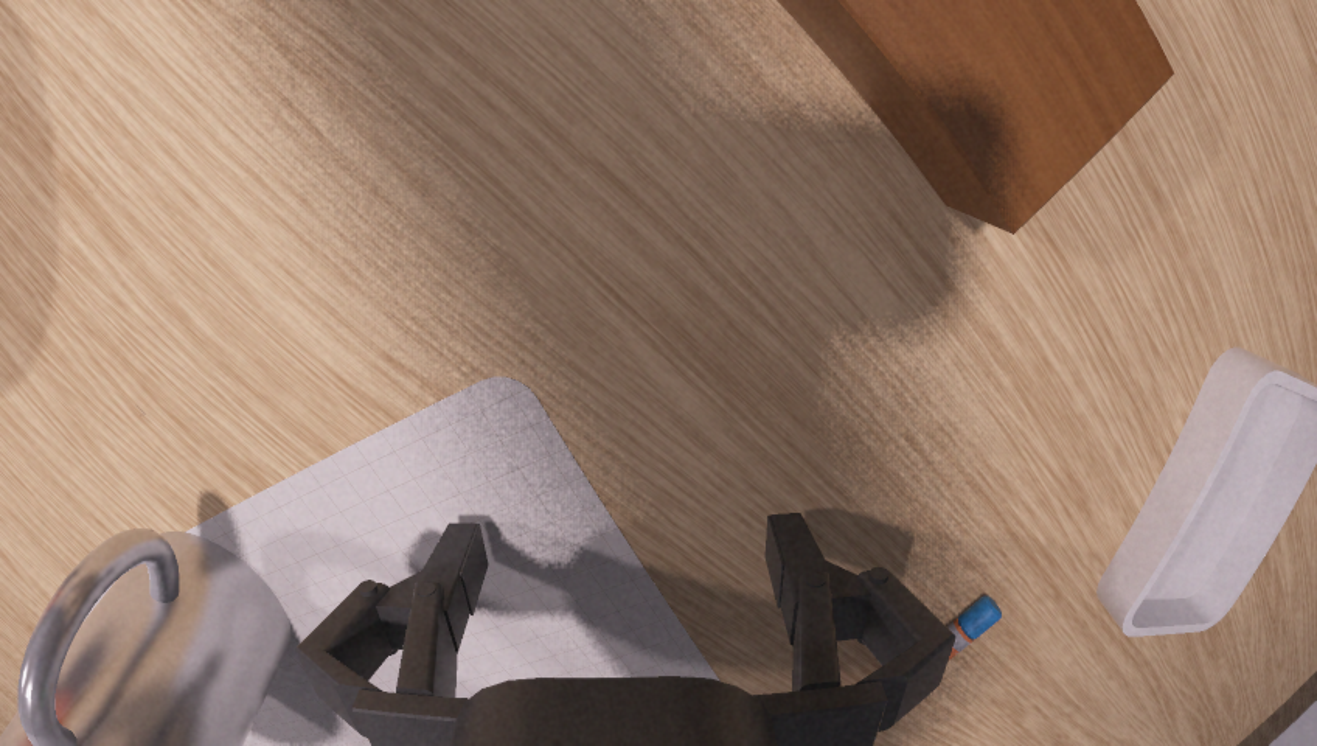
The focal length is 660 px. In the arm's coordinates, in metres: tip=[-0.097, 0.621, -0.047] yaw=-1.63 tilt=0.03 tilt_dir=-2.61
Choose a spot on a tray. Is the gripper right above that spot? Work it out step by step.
Tray: pixel (1229, 507)
Spot straight below the gripper: (623, 525)
Gap right in the picture ≈ 0.237 m
Gap up in the picture ≈ -0.023 m (as if seen from straight overhead; perspective puts the point's pixel above the landing spot)
Picture right, in the arm's axes = (cos(yaw), sin(yaw)) = (cos(-1.63), sin(-1.63)) = (-0.059, -0.998)
Picture up, in the arm's axes = (-sin(yaw), cos(yaw)) = (0.998, -0.059)
Move = gap right · picture right + gap up · picture up = 0.237 · (-0.059, -0.998) + (-0.023) · (0.998, -0.059) = (-0.037, -0.235) m
New position = tip + move = (-0.097, 0.621) + (-0.037, -0.235) = (-0.134, 0.386) m
Distance to move = √((-0.037)² + (-0.235)²) = 0.238 m
Lined up (within 0.02 m)? 0.238 ≥ 0.02, so no
